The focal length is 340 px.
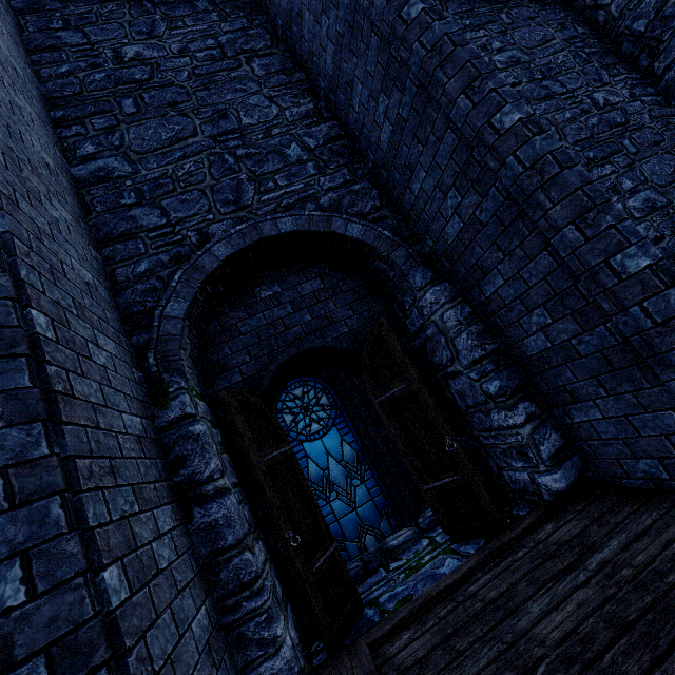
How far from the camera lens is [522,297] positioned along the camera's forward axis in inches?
129

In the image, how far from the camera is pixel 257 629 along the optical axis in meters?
2.65

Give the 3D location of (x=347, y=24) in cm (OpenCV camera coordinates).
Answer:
(12, -366, 395)

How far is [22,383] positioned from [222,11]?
6894 mm

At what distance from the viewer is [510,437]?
363 cm

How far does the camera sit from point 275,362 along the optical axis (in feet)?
13.8

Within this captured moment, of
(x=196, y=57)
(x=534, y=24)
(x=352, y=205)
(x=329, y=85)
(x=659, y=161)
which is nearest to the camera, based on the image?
(x=352, y=205)

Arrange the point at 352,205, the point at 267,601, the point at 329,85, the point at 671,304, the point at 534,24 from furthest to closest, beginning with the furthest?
the point at 534,24
the point at 329,85
the point at 352,205
the point at 267,601
the point at 671,304

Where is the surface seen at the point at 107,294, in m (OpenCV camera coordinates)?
(-2.36, -0.44, 3.45)

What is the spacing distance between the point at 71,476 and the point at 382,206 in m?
4.27

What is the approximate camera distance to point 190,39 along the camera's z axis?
5293 mm

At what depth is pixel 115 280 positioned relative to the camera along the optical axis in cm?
377

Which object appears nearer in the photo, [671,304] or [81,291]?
[671,304]

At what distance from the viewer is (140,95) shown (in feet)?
15.6

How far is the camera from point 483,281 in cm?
366

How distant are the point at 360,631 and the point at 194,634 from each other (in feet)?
5.81

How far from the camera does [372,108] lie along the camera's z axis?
4152 millimetres

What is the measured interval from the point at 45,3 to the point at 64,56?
1279 millimetres

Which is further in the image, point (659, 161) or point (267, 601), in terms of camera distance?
point (659, 161)

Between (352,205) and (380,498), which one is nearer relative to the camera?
(352,205)

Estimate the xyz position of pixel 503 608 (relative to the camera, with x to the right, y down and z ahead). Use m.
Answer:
(1.23, 2.00, 2.49)

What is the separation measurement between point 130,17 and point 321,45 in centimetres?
329

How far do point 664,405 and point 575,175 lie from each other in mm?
1854
